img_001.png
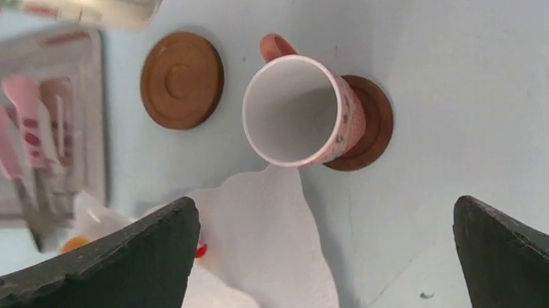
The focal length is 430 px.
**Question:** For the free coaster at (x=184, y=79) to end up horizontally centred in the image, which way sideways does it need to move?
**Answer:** Right

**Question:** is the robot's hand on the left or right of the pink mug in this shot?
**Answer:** Right

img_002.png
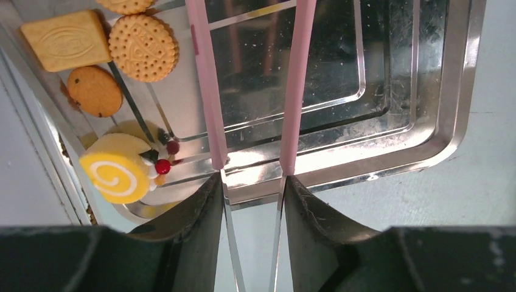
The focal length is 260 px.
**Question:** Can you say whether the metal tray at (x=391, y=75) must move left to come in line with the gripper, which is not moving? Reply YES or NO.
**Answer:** YES

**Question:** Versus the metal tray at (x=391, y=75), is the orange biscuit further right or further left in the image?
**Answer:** Left

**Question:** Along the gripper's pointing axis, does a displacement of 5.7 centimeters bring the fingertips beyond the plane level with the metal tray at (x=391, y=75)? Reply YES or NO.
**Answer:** NO

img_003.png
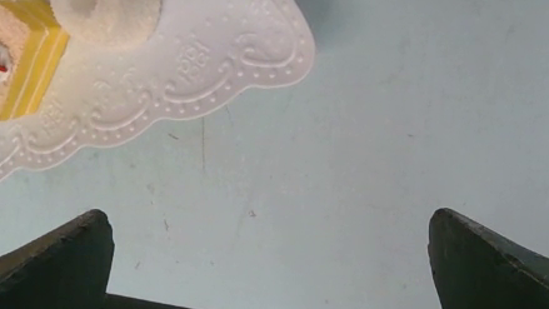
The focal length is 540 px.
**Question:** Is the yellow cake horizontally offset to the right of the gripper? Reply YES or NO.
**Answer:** NO

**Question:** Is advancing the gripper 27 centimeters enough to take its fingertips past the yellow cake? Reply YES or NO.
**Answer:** YES

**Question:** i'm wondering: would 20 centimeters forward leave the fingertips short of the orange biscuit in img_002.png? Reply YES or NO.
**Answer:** NO

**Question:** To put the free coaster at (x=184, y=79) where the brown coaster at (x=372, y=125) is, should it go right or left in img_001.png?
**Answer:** Right

